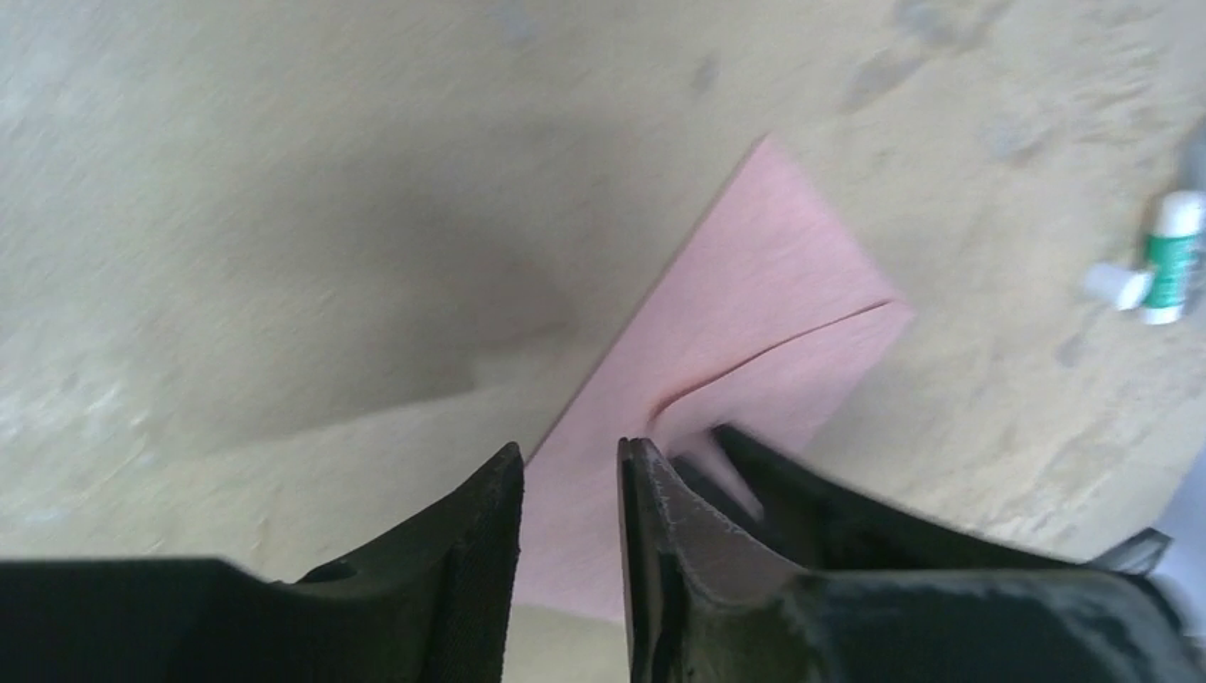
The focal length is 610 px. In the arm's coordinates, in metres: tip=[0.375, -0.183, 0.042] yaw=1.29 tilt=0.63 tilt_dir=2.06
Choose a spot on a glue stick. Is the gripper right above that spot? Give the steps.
Glue stick: pixel (1174, 248)
Spot straight below the gripper: (533, 394)
Gap right in the image ≈ 0.342 m
Gap up in the image ≈ 0.007 m
Image right, in the arm's axes = (cos(yaw), sin(yaw)) = (cos(1.29), sin(1.29)) = (0.277, 0.961)
Image up, in the arm's axes = (-sin(yaw), cos(yaw)) = (-0.961, 0.277)
Move = gap right × image right + gap up × image up = 0.342 × (0.277, 0.961) + 0.007 × (-0.961, 0.277) = (0.088, 0.331) m
Goal = tip + move = (0.375, -0.183) + (0.088, 0.331) = (0.463, 0.148) m
Length of the move = √(0.088² + 0.331²) = 0.342 m
Lined up (within 0.02 m)? 0.342 ≥ 0.02, so no
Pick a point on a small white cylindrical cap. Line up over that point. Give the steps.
Small white cylindrical cap: pixel (1119, 285)
Spot straight below the gripper: (533, 394)
Gap right in the image ≈ 0.297 m
Gap up in the image ≈ -0.006 m, after correcting for the viewing angle (in raw pixels, the point is above the landing spot)
Image right, in the arm's axes = (cos(yaw), sin(yaw)) = (cos(1.29), sin(1.29)) = (0.277, 0.961)
Image up, in the arm's axes = (-sin(yaw), cos(yaw)) = (-0.961, 0.277)
Move = gap right × image right + gap up × image up = 0.297 × (0.277, 0.961) + (-0.006) × (-0.961, 0.277) = (0.088, 0.284) m
Goal = tip + move = (0.375, -0.183) + (0.088, 0.284) = (0.463, 0.101) m
Length of the move = √(0.088² + 0.284²) = 0.297 m
Lined up before the move (within 0.02 m)? 0.297 ≥ 0.02, so no
